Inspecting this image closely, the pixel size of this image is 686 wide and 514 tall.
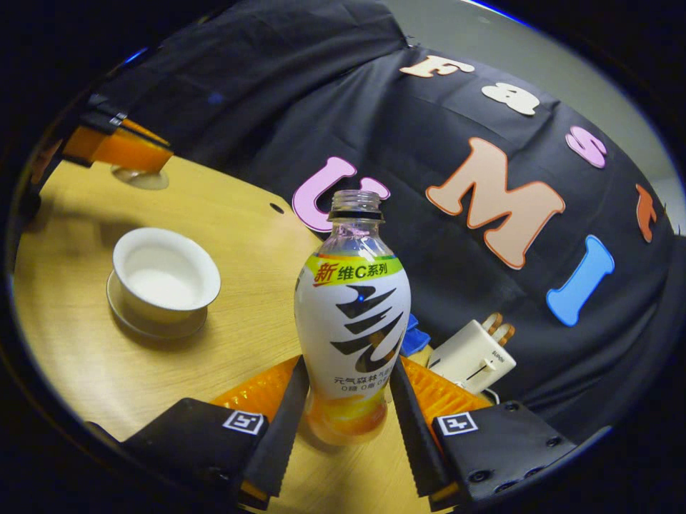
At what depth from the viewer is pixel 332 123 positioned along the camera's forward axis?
2.497 feet

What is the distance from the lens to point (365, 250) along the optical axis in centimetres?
9.2

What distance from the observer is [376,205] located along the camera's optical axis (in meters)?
0.10

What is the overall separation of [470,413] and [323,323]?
0.245 feet

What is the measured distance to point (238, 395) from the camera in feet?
0.27

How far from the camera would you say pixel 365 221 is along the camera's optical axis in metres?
0.10

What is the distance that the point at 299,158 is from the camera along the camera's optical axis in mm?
821

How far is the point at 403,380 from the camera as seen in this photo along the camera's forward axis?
0.10 m

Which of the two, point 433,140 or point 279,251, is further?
point 433,140

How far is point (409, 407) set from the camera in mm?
78

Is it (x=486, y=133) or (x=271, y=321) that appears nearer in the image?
(x=271, y=321)

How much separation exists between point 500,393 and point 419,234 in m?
0.60

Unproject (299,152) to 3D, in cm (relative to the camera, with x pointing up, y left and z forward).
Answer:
(47.7, 18.1, 81.9)

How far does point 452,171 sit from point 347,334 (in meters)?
0.69

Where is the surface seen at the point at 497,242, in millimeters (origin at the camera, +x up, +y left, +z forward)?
(47, -408, 503)

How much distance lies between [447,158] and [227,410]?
2.534ft

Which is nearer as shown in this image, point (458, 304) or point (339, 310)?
point (339, 310)
